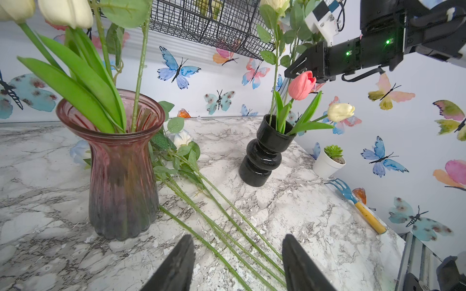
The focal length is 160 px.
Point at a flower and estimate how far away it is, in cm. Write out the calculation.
Position in the image: (300, 88)
Endpoints: (296, 77), (308, 93)
Apparent span = √((308 − 296)² + (93 − 77)²) = 20 px
True span ≈ 3.1 cm
Distance = focal length × true span / apparent span = 160 × 3.1 / 20 = 24.8 cm
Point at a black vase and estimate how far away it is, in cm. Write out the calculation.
Position in the image: (262, 159)
Endpoints: (249, 142), (280, 161)
Apparent span = √((280 − 249)² + (161 − 142)²) = 36 px
True span ≈ 9.8 cm
Distance = focal length × true span / apparent span = 160 × 9.8 / 36 = 43.6 cm
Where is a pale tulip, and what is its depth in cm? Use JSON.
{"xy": [340, 111], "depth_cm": 30.1}
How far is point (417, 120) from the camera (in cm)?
53.8
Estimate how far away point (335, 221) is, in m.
0.490
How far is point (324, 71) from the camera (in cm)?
32.5
